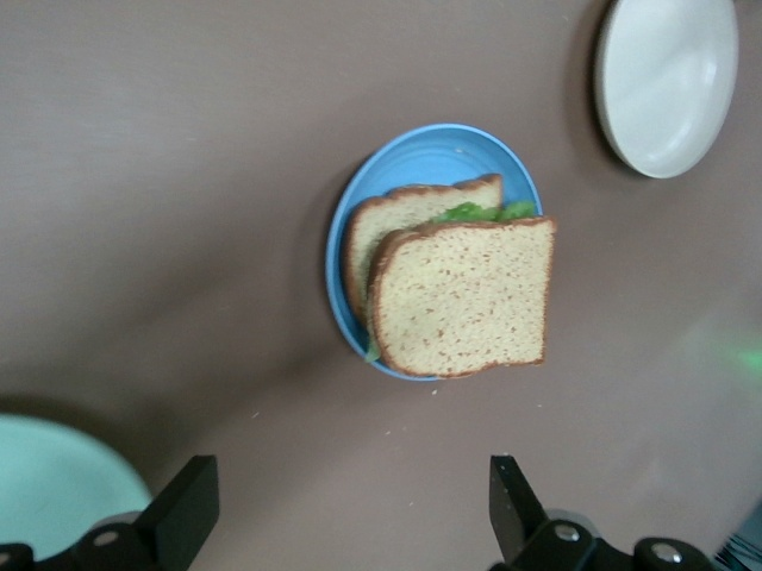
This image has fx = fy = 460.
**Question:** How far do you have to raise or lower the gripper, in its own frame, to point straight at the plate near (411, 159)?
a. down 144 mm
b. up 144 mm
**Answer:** b

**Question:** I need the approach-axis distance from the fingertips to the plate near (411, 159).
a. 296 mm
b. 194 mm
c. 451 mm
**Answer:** b

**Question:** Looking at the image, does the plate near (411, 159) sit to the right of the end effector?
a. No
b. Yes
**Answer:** b

